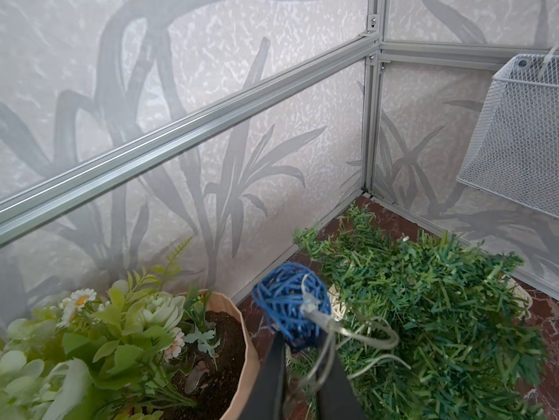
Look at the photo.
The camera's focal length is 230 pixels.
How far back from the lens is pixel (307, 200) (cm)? It's about 63.7 cm away.
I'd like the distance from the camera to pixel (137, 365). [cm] 25.3 cm from the camera.
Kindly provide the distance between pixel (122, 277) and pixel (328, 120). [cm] It's about 50.7 cm.
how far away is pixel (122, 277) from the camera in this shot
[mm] It's about 410 mm away.
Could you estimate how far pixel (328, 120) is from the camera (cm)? Roughly 55.7 cm from the viewpoint.
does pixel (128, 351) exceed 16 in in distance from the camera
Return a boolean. false
